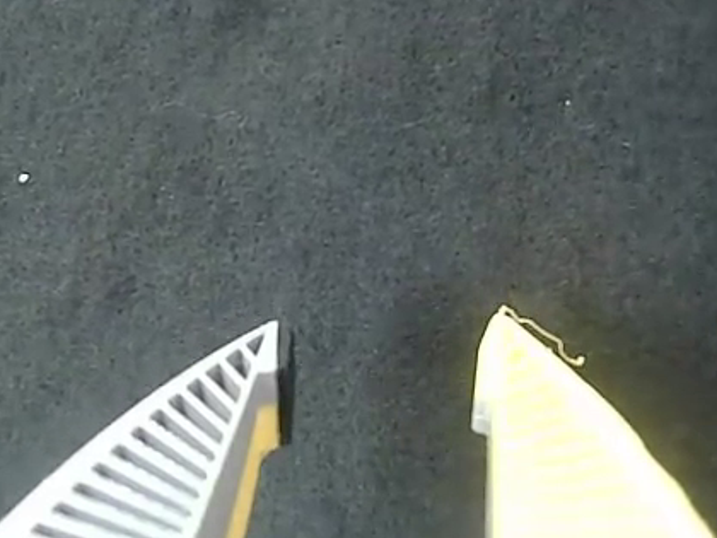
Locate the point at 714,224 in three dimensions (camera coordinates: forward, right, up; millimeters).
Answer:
(138, 61, 8)

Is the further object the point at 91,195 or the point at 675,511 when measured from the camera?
the point at 91,195

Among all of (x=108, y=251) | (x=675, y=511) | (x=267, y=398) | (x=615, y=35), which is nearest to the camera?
(x=675, y=511)

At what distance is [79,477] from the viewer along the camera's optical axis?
0.294 ft

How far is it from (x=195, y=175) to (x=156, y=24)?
36 millimetres

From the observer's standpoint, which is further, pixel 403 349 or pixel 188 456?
pixel 403 349

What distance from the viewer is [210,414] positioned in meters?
0.102

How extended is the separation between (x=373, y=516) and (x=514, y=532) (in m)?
0.067

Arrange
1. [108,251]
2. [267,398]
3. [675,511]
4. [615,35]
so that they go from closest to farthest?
1. [675,511]
2. [267,398]
3. [615,35]
4. [108,251]

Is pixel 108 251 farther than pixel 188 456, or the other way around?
pixel 108 251

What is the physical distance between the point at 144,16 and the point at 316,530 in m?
0.114

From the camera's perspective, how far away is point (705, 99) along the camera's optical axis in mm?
140

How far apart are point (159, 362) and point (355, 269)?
4.6cm

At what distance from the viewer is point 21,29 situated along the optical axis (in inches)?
6.89

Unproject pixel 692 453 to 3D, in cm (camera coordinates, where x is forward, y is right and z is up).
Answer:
(13.6, 5.6, -3.1)

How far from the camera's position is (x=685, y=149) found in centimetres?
14.0

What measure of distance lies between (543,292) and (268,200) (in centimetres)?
5.7

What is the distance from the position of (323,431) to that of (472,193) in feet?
0.175

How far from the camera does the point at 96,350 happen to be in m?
0.164

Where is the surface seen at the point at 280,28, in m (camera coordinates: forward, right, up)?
(0.160, -0.016, 0.050)

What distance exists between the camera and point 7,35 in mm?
176

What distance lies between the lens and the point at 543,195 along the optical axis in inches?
5.70

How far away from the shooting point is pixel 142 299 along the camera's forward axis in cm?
16.2
